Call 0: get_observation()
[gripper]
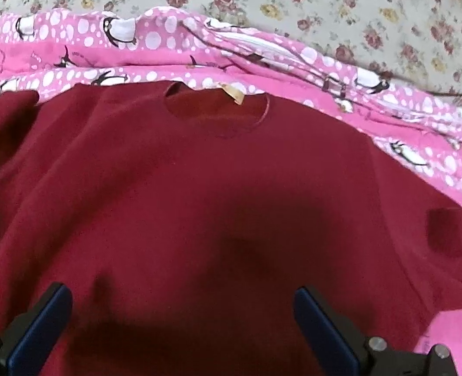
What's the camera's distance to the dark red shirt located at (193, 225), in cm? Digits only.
16
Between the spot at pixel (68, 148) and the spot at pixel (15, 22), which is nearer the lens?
spot at pixel (68, 148)
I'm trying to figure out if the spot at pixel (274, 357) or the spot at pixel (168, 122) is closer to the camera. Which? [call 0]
spot at pixel (274, 357)
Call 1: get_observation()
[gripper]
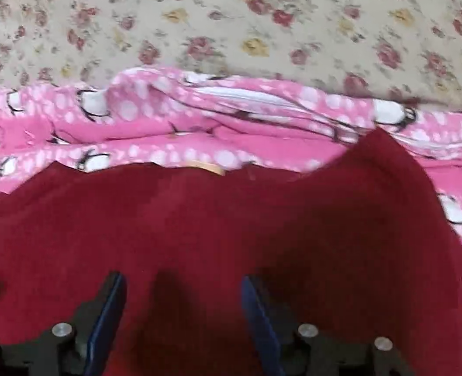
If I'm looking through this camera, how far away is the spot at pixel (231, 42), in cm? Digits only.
24
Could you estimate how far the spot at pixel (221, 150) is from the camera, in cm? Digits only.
25
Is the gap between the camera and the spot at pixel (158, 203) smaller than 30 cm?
Yep
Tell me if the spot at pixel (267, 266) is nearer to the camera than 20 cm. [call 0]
Yep
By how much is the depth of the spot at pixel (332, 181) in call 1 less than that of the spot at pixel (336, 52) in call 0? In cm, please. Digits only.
12
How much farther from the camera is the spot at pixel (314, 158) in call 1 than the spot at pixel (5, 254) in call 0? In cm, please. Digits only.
12
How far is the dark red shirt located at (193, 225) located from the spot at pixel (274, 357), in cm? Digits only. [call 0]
9
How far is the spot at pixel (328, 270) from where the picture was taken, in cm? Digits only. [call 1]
12
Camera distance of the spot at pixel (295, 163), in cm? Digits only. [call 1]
23
